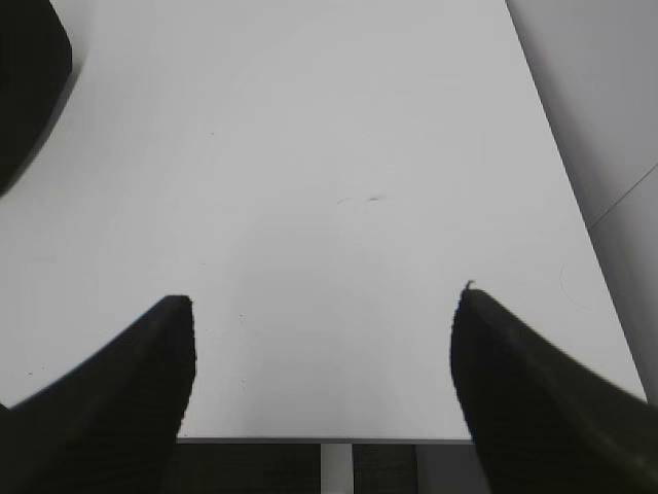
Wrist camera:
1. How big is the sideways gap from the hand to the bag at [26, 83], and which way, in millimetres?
left: 194
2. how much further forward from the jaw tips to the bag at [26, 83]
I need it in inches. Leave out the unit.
10.0
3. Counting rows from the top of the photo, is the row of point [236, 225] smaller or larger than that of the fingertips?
smaller
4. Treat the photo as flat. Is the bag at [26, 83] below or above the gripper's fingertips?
above
